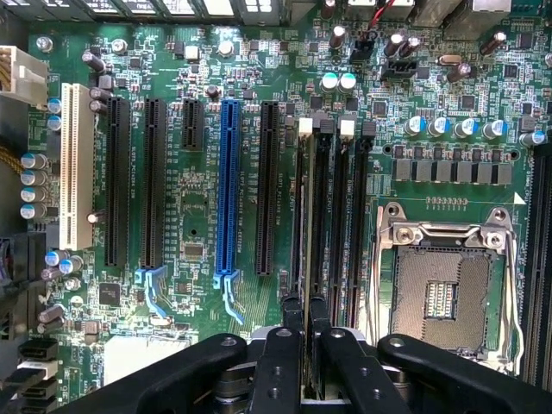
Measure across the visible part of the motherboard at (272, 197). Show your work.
Actual size ≈ 27.3 cm
Opposite edges: (21, 214), (533, 181)
Size in the image = √((533 − 21)² + (214 − 181)²) = 513 px
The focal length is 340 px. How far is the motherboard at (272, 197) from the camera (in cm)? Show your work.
Distance = focal length × actual size ÷ size in the image = 340 × 27.3 ÷ 513 = 18.1 cm
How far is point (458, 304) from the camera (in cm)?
18.0
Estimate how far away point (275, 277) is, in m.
0.185
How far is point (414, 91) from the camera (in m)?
0.178
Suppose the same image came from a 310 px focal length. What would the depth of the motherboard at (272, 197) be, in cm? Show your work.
Distance = focal length × actual size ÷ size in the image = 310 × 27.3 ÷ 513 = 16.5 cm
